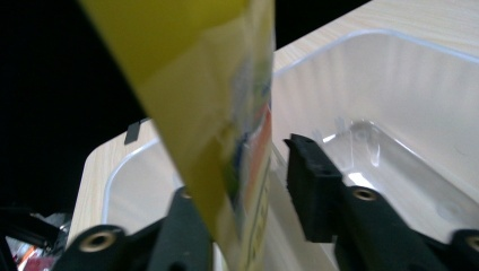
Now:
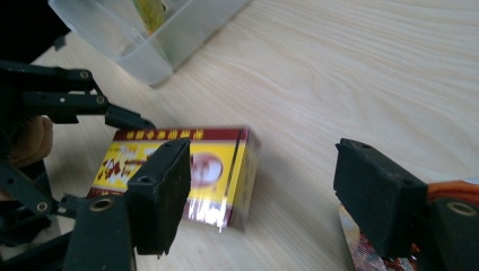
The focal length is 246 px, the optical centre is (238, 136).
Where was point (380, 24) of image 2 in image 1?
out of view
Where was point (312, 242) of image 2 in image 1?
out of view
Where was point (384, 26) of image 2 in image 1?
out of view
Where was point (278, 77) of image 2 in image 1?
out of view
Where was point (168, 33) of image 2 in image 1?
out of view
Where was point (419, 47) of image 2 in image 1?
out of view
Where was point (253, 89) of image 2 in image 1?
out of view
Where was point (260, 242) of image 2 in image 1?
out of view
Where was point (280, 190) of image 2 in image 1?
out of view
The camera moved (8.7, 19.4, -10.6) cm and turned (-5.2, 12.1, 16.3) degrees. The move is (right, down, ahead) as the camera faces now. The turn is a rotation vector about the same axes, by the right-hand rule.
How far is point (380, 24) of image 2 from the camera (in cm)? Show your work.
In image 1: out of view, so can't triangulate
Depth ≈ 20.5 cm
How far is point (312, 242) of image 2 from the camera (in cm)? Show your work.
In image 1: out of view, so can't triangulate
Depth ≈ 14.5 cm
